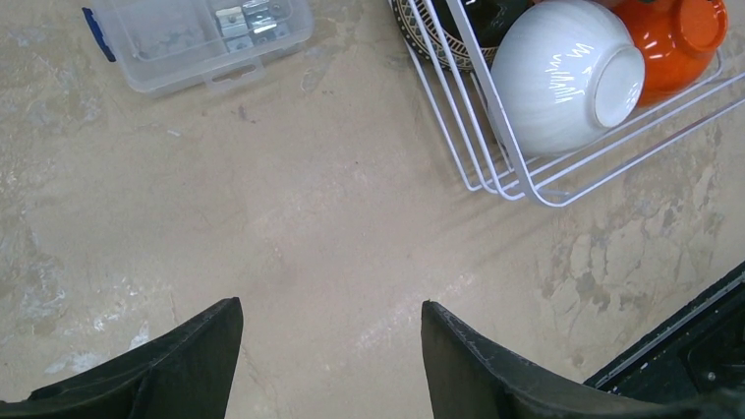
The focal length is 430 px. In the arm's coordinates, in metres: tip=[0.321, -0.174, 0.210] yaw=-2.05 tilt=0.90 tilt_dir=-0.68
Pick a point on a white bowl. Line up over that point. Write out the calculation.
White bowl: pixel (567, 71)
Going straight down, the gripper lands at: (279, 275)
Offset right in the image ≈ 0.178 m
Offset up in the image ≈ 0.142 m
Image right, in the arm's axes = (cos(yaw), sin(yaw)) = (cos(-2.05), sin(-2.05)) = (-0.461, -0.887)
Image up, in the arm's axes = (-sin(yaw), cos(yaw)) = (0.887, -0.461)
Move = offset right × image right + offset up × image up = 0.178 × (-0.461, -0.887) + 0.142 × (0.887, -0.461) = (0.044, -0.223) m
Goal = tip + move = (0.321, -0.174) + (0.044, -0.223) = (0.365, -0.397) m
Length of the move = √(0.044² + (-0.223)²) = 0.227 m
Already lined up (within 0.02 m)? 0.227 ≥ 0.02, so no
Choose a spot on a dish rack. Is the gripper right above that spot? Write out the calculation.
Dish rack: pixel (527, 179)
Going straight down, the gripper lands at: (279, 275)
Offset right in the image ≈ 0.151 m
Offset up in the image ≈ 0.069 m
Image right, in the arm's axes = (cos(yaw), sin(yaw)) = (cos(-2.05), sin(-2.05)) = (-0.461, -0.887)
Image up, in the arm's axes = (-sin(yaw), cos(yaw)) = (0.887, -0.461)
Move = offset right × image right + offset up × image up = 0.151 × (-0.461, -0.887) + 0.069 × (0.887, -0.461) = (-0.008, -0.166) m
Goal = tip + move = (0.321, -0.174) + (-0.008, -0.166) = (0.313, -0.340) m
Length of the move = √((-0.008)² + (-0.166)²) = 0.166 m
Lined up (within 0.02 m)? 0.166 ≥ 0.02, so no
